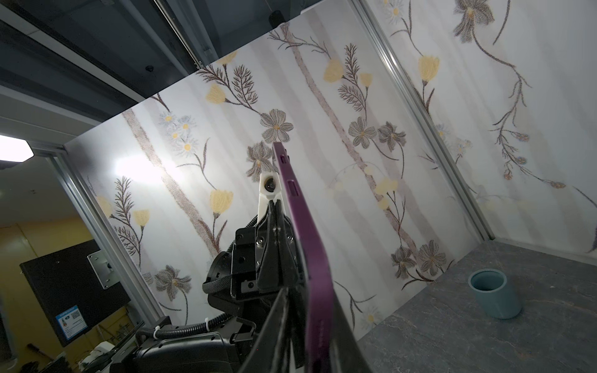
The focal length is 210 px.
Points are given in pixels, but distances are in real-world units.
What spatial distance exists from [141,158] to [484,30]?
954mm

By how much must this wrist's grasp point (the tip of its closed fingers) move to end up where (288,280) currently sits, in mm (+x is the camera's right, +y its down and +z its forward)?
(-16, 41, 108)

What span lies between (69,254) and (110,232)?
5.45 inches

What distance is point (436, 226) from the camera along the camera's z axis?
29.43 inches

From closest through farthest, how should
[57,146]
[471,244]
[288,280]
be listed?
[288,280] < [57,146] < [471,244]

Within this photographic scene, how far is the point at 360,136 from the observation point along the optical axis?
72.8 centimetres

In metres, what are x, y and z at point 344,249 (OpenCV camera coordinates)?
(0.127, 0.223, 0.711)

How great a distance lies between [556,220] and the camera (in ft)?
1.760

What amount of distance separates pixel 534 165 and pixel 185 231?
0.965 meters

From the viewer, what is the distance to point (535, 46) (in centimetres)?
41.7

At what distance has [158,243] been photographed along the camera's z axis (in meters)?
0.635

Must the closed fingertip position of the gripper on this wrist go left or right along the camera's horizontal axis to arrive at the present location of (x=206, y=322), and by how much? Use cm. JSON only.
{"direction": "left", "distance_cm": 15.2}

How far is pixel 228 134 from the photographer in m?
0.673

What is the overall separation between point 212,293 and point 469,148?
77.1 cm

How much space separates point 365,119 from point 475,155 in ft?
1.152

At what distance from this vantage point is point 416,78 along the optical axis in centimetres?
69.6

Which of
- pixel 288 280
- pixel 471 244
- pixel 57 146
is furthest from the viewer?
pixel 471 244

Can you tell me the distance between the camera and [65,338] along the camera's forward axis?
1.792 ft

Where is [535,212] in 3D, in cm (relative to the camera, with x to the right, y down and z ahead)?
(62.4, 8.7, 57.4)

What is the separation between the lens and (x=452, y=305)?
1.893ft

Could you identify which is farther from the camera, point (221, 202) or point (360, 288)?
point (360, 288)

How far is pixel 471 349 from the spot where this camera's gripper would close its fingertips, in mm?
598

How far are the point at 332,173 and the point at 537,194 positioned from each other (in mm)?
543

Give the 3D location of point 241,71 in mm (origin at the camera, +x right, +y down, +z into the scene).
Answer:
(-211, -328, 683)

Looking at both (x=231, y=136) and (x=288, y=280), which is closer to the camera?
(x=288, y=280)

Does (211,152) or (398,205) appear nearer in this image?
(211,152)

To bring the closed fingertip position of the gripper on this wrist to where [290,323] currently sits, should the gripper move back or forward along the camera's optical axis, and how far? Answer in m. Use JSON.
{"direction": "back", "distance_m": 0.018}
